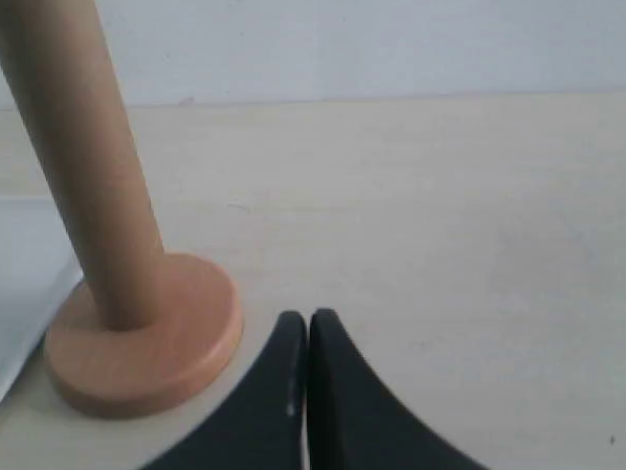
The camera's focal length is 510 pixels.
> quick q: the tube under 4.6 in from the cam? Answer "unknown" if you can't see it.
No
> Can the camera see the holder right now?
Yes
